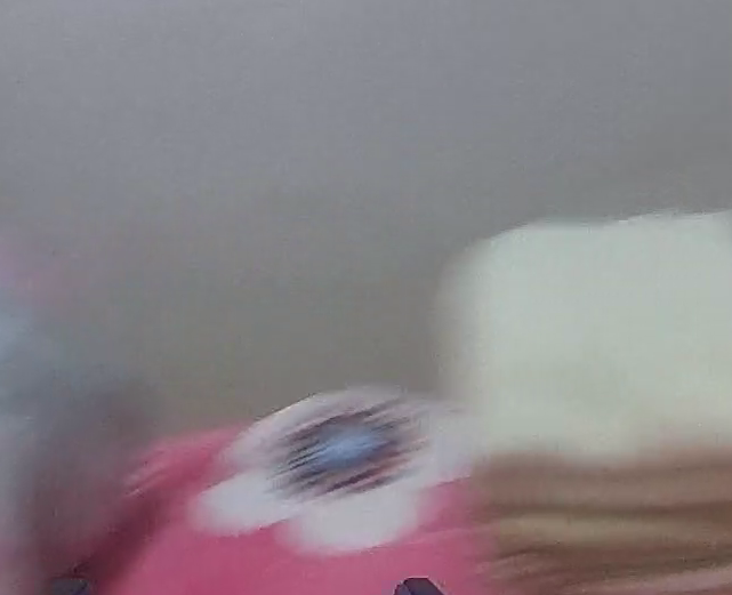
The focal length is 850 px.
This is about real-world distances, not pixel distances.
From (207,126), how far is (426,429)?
808 millimetres

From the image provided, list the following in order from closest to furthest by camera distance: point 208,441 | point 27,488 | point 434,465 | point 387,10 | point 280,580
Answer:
1. point 27,488
2. point 280,580
3. point 434,465
4. point 208,441
5. point 387,10

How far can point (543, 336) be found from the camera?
1.546 ft

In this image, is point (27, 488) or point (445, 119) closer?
point (27, 488)

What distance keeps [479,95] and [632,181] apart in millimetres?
272

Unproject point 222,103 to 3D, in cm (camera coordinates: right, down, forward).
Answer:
(-22.4, -31.4, 132.8)

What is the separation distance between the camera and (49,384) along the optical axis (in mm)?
536

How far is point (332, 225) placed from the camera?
1.383 m

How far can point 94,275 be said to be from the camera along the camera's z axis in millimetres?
1466

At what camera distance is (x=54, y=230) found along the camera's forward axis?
1445 mm

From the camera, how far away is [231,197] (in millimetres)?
1386

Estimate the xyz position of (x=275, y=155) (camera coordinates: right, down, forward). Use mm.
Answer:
(-141, -229, 1351)

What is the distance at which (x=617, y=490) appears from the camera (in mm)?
412

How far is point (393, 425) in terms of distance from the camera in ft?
2.355

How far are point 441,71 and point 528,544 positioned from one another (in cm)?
95.6

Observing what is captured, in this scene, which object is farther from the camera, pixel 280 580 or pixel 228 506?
pixel 228 506

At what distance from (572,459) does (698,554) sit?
9.6cm

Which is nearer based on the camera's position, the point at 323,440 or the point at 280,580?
the point at 280,580

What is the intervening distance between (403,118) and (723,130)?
50.2 centimetres

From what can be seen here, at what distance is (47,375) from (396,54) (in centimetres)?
87.8

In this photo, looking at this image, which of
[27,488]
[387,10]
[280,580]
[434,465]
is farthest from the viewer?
[387,10]

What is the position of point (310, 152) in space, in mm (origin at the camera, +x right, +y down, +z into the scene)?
(-86, -232, 1343)

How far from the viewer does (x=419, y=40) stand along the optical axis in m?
1.251
